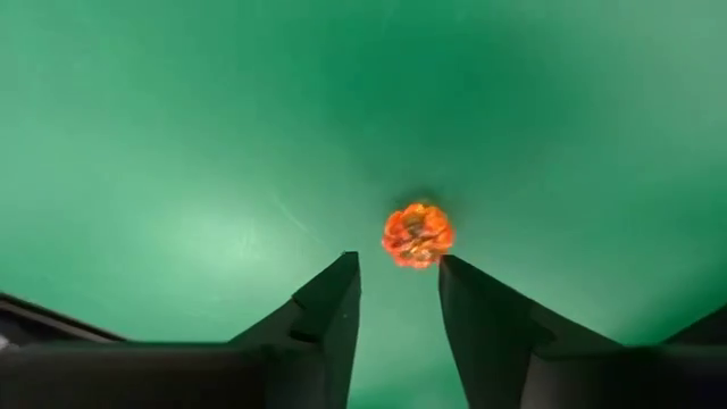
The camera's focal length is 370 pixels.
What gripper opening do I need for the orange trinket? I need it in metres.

0.021 meters

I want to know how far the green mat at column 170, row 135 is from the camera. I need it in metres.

0.112 meters

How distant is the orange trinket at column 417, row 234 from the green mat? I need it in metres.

0.081 meters

